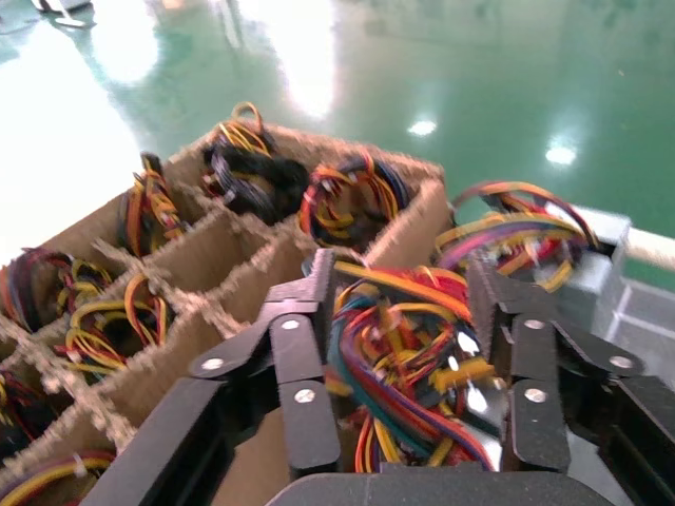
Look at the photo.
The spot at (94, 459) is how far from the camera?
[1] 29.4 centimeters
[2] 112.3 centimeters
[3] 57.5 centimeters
1
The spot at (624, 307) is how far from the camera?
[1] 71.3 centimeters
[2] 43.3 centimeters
2
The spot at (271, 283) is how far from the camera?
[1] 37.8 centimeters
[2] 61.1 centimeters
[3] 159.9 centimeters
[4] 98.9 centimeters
1
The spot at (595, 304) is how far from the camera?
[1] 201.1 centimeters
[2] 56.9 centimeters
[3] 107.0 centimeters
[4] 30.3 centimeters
4
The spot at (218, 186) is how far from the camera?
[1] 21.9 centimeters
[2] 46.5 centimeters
2
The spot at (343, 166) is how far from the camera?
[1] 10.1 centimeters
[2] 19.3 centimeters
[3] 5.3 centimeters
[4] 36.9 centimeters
4
